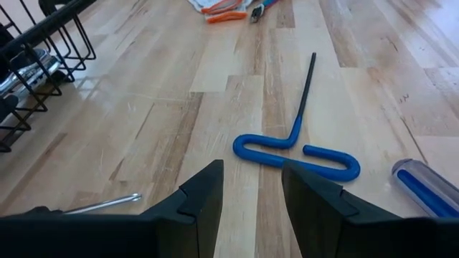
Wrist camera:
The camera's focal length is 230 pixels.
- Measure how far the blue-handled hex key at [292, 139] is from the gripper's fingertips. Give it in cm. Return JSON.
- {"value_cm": 10.7}
